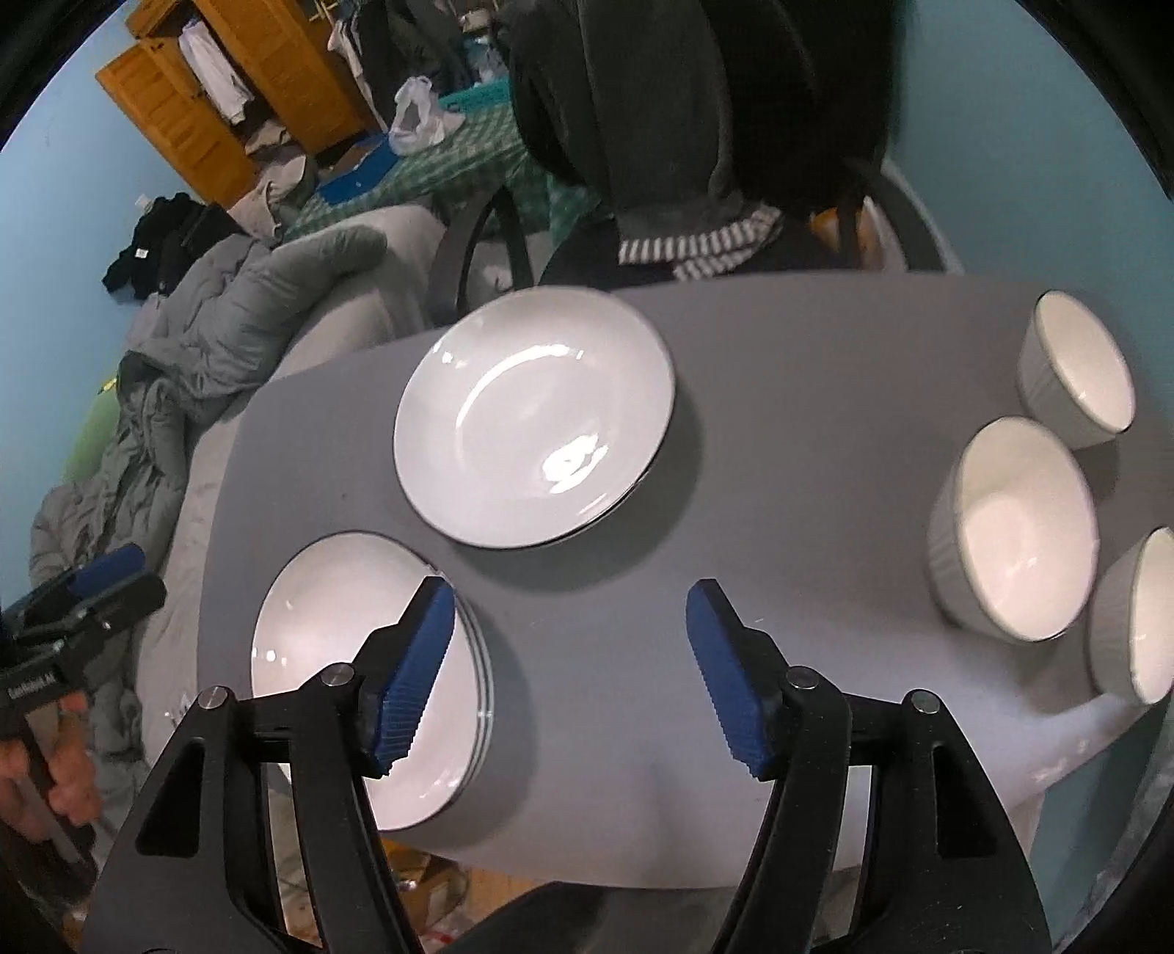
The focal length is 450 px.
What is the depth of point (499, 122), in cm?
121.3
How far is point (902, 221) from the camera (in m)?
0.344
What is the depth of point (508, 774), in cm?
21.2
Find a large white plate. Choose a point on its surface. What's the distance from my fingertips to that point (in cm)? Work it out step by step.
Where the fingertips would meet: pixel (573, 598), depth ≈ 12.9 cm
Large white plate: pixel (527, 422), depth ≈ 28.4 cm
Ahead = object depth - fingertip depth = 28.4 - 12.9 = 15.5 cm
Right of the fingertips ≈ -2.7 cm
Down from the fingertips ≈ -6.9 cm
Straight-line distance = √(ahead² + right² + down²) = √(15.5² + (-2.7)² + (-6.9)²) = 17.2 cm
